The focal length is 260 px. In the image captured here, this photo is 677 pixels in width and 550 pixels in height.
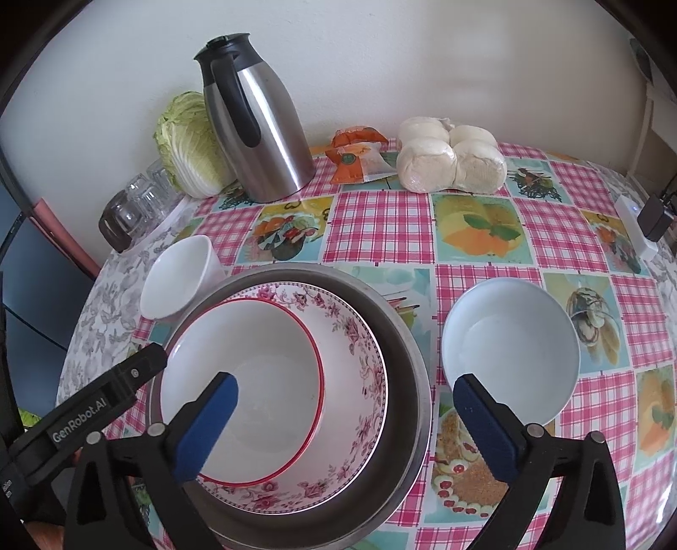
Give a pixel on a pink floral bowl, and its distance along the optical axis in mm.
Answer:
(359, 372), 179 mm

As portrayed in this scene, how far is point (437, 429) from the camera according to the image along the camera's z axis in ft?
0.584

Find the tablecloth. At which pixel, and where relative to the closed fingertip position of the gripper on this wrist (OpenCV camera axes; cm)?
(380, 228), offset (4.2, -11.7, 16.4)

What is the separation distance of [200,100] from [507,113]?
0.548m

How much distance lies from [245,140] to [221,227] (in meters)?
0.160

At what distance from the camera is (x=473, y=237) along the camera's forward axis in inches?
10.27

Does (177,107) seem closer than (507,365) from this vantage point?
No

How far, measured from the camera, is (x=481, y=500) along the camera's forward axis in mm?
136

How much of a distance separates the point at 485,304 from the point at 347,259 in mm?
153

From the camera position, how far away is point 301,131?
1.099ft

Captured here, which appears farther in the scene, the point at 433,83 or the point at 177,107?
the point at 433,83

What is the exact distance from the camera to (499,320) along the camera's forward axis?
0.592 ft

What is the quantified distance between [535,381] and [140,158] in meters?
0.913

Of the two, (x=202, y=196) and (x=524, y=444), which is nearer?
(x=524, y=444)

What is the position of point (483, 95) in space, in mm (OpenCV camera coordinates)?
(259, -373, 316)

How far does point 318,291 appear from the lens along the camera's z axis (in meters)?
0.201

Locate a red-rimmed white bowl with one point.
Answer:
(240, 380)

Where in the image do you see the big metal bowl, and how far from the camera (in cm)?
[406, 372], 15.5 cm

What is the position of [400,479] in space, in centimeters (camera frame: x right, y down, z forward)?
(3.3, 10.5, 12.1)

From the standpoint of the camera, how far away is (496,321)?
0.181 metres

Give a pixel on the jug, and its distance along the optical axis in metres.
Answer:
(271,140), 0.299 metres

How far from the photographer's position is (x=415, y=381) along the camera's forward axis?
149mm

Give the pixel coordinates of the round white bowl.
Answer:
(511,339)
